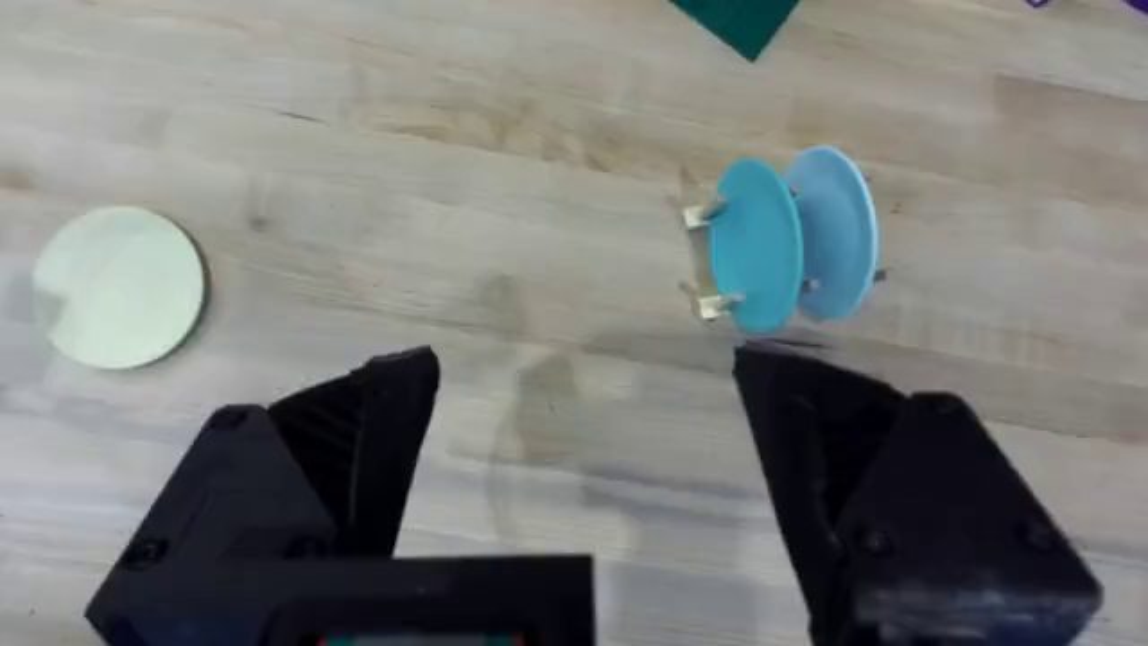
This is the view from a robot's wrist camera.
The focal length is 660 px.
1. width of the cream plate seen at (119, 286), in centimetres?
Roughly 11.0 cm.
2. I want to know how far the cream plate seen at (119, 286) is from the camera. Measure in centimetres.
Roughly 46.8 cm.
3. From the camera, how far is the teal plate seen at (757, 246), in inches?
Roughly 16.8 in.
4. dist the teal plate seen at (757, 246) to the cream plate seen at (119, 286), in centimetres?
Roughly 44.7 cm.
